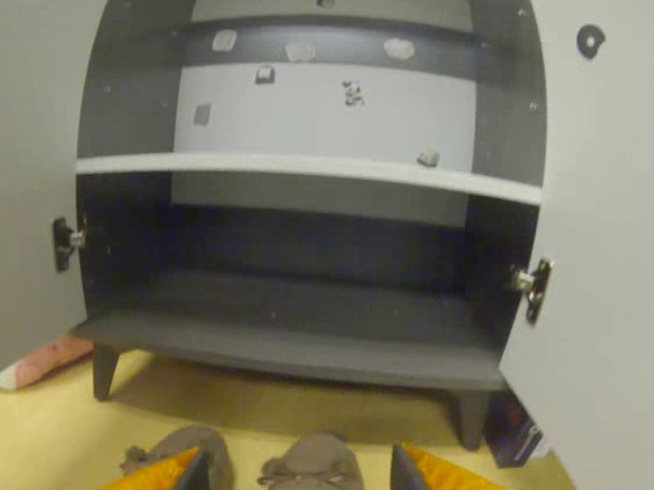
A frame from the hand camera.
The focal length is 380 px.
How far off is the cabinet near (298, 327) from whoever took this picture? It's about 38.9cm away.
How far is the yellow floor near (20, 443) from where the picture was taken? Around 25.2cm.
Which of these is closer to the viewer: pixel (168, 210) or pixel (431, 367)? Going with pixel (431, 367).
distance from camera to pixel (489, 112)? About 47.7cm.
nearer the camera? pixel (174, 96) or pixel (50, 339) Pixel (50, 339).
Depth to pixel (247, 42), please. Depth: 53.7cm.
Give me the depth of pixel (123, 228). About 42.7cm from the camera.
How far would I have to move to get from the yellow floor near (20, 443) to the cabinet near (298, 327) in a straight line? Best guess: 37.6cm.
